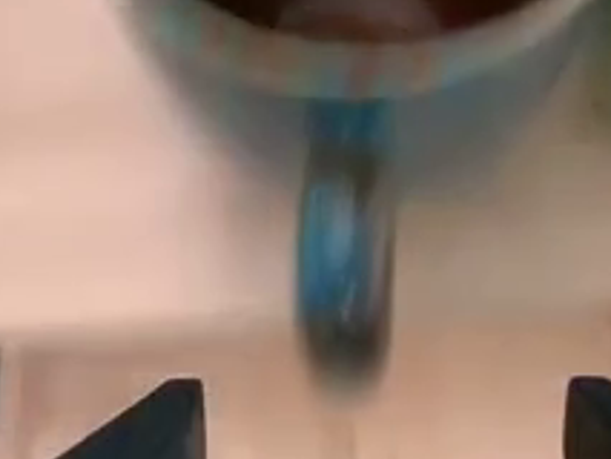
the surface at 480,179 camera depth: 25.7 cm
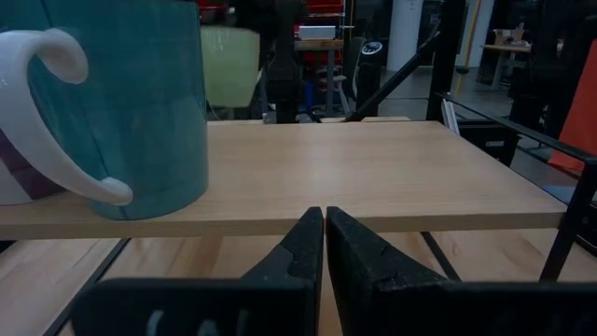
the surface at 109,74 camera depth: 14.2 cm
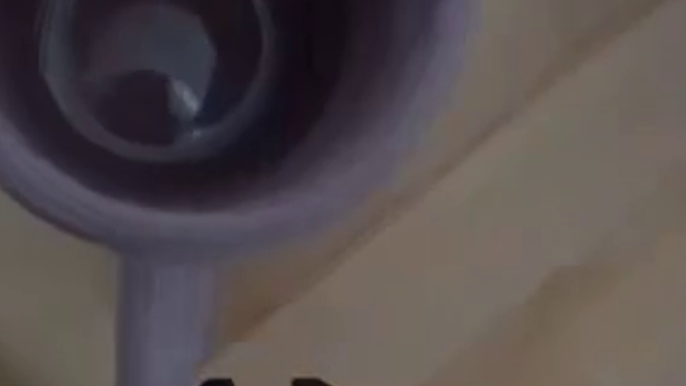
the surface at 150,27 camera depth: 19.8 cm
